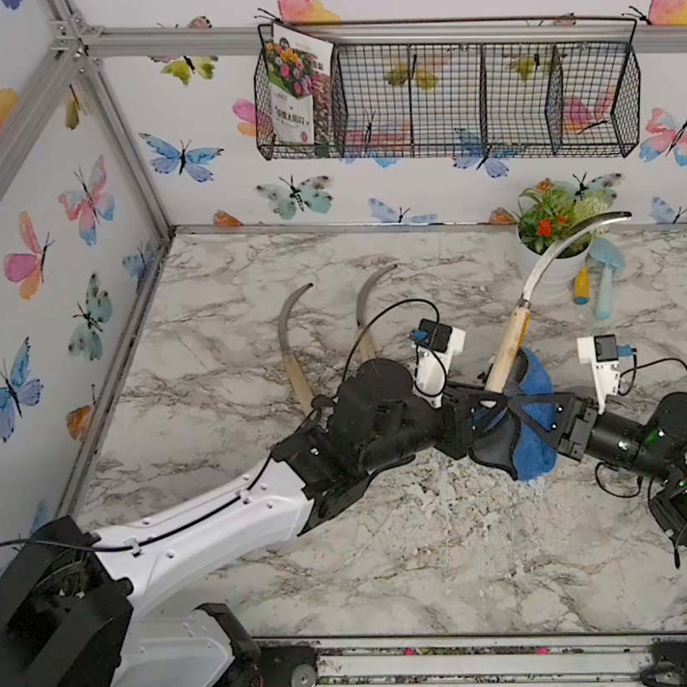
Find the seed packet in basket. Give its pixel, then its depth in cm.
(298, 65), 89.2 cm
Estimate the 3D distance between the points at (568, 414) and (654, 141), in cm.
62.3
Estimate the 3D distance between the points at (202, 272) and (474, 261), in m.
0.504
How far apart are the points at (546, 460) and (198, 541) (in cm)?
40.3
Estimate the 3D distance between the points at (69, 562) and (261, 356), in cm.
59.6
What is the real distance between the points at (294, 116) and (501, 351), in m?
0.474
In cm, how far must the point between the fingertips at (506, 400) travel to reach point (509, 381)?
2.6
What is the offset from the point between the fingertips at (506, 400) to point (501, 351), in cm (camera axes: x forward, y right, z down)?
0.1, -0.6, -6.0
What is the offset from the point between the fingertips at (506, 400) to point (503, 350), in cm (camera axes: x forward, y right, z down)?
0.0, -0.4, -6.1
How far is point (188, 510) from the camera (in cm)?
50.4
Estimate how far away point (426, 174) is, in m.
1.190
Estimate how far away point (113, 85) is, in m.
1.026
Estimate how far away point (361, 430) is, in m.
0.601
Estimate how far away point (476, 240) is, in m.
1.216
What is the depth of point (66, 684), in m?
0.402
